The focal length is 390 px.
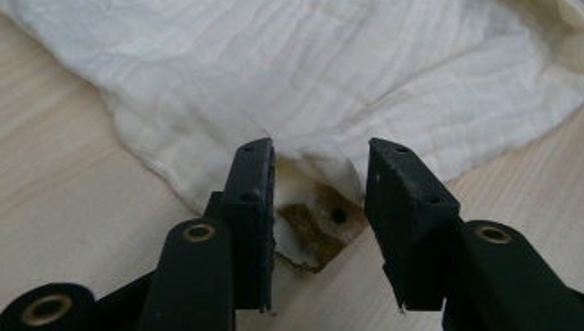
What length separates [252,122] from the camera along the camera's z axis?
14.6cm

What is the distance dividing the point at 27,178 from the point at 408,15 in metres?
0.17

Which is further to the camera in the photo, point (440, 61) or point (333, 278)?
point (440, 61)

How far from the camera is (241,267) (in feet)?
0.25

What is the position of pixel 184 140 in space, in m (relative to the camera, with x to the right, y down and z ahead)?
(-0.039, -0.009, 0.141)

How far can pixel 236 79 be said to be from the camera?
0.504 ft

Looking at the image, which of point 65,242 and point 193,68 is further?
point 193,68

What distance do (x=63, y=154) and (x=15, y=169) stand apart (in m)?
0.02

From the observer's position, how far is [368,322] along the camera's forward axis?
0.403 ft

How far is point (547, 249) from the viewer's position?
0.14m

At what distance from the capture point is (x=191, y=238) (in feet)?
0.22

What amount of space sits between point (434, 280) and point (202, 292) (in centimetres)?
4.7

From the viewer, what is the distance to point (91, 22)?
6.21 inches

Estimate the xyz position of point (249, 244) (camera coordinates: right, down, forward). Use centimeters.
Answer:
(-0.8, 1.5, 7.5)

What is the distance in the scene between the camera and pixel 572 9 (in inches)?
6.81

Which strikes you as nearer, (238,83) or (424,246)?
(424,246)

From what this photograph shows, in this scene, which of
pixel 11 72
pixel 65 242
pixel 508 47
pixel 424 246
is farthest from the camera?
pixel 508 47

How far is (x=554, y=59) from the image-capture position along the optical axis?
174 mm

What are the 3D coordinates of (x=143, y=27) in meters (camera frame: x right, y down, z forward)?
(-0.063, -0.058, 0.160)

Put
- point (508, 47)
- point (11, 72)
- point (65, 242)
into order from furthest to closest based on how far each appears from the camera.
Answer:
1. point (508, 47)
2. point (11, 72)
3. point (65, 242)

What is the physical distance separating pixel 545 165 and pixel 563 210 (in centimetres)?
1.8

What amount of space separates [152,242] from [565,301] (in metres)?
0.11

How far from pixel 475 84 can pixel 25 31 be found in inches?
7.39
